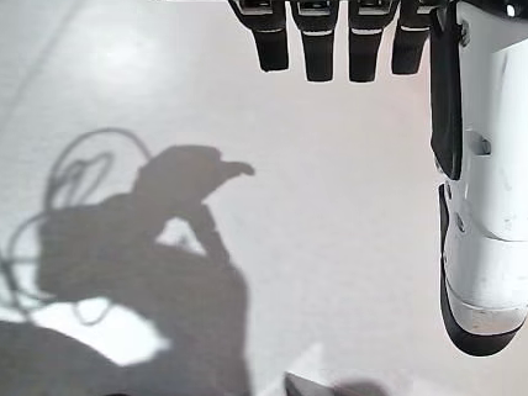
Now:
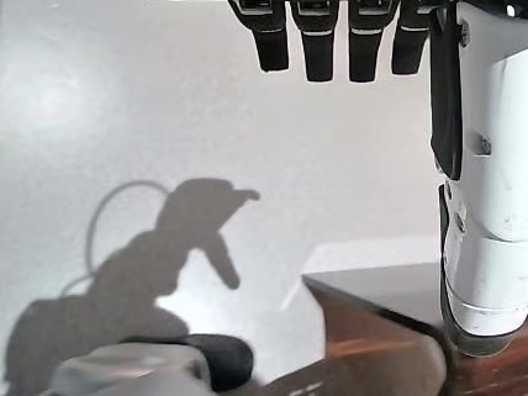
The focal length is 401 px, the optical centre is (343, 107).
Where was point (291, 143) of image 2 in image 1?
[341, 224]
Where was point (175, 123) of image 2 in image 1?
[236, 157]
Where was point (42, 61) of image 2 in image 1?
[142, 46]
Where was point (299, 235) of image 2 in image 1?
[311, 333]
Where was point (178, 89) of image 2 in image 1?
[253, 122]
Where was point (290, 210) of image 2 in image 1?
[312, 300]
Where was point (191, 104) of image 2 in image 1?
[260, 142]
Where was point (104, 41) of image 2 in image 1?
[206, 48]
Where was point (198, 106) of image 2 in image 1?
[265, 147]
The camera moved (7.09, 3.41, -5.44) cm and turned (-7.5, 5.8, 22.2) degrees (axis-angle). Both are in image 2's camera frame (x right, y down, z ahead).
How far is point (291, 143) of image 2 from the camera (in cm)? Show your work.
Match in image 1: (341, 224)
Lens distortion: small
With the camera's turn undone = (341, 224) rotated by (7.5, -5.8, -22.2) degrees = (335, 170)
Parallax in x = 335 − 291 = 44 px
Pixels from centre = 335 − 343 = -8 px
Depth = (focal length × move right − pixels from centre × move ahead) ÷ parallax = (401 × 7.09 − (-8) × (-5.44)) ÷ 44 = (2843.09 − 43.52) ÷ 44 = 2799.57 ÷ 44 = 63.6 cm
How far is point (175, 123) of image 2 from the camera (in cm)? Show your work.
Match in image 1: (236, 157)
Lens distortion: small
With the camera's turn undone = (236, 157) rotated by (7.5, -5.8, -22.2) degrees = (212, 151)
Parallax in x = 212 − 175 = 37 px
Pixels from centre = 212 − 343 = -131 px
Depth = (focal length × move right − pixels from centre × move ahead) ÷ parallax = (401 × 7.09 − (-131) × (-5.44)) ÷ 37 = (2843.09 − 712.64) ÷ 37 = 2130.45 ÷ 37 = 57.6 cm
